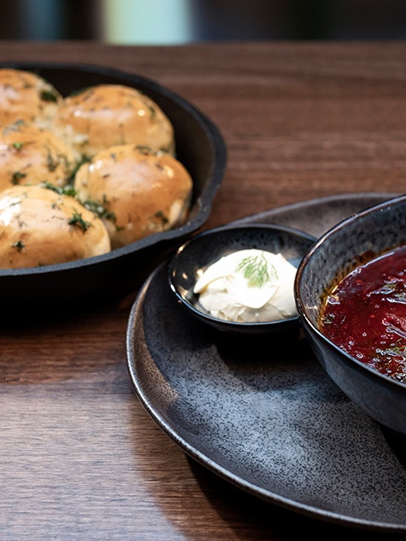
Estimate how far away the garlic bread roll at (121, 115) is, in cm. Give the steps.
Edges: (54, 124), (169, 120)
Physical size ≈ 6.3 cm
Size in the image = √((169 − 54)² + (124 − 120)²) = 115 px
Focal length ≈ 1500 px
Distance = focal length × physical size / size in the image = 1500 × 6.3 / 115 = 82.2 cm
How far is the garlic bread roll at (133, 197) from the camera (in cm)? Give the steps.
Edges: (99, 218), (180, 162)
Physical size ≈ 5.0 cm
Size in the image = √((180 − 99)² + (218 − 162)²) = 98 px
Distance = focal length × physical size / size in the image = 1500 × 5.0 / 98 = 76.5 cm
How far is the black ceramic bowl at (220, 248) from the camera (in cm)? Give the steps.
Edges: (166, 266), (298, 266)
Physical size ≈ 6.5 cm
Size in the image = 298 − 166 = 132 px
Distance = focal length × physical size / size in the image = 1500 × 6.5 / 132 = 73.9 cm
